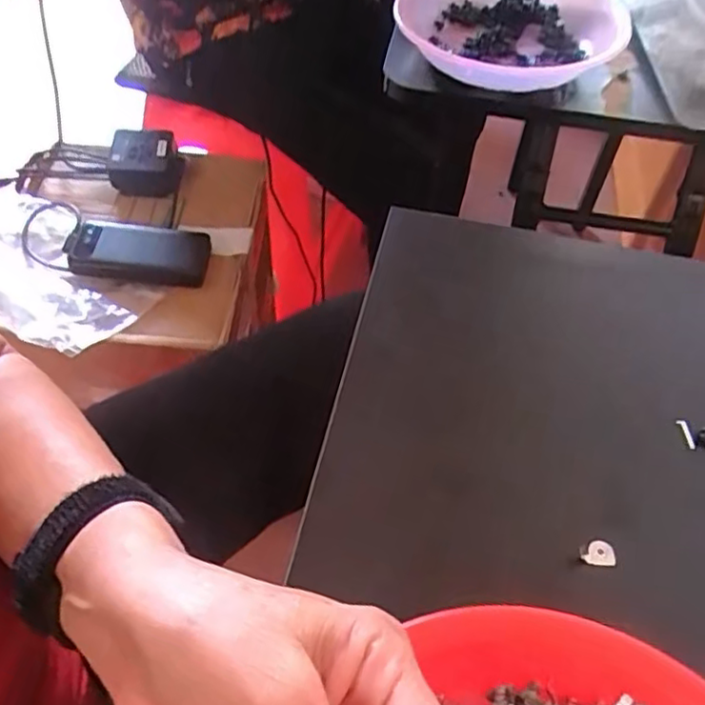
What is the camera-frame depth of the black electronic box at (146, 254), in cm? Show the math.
Edges: (64, 245), (208, 262)
Real size across the line of sight ≈ 17.1 cm
Apparent size = sqrt((208 - 64)^2 + (262 - 245)^2) = 145 px
Focal length ≈ 650 px
Distance from the camera = focal length * real size / apparent size = 650 * 17.1 / 145 = 76.7 cm
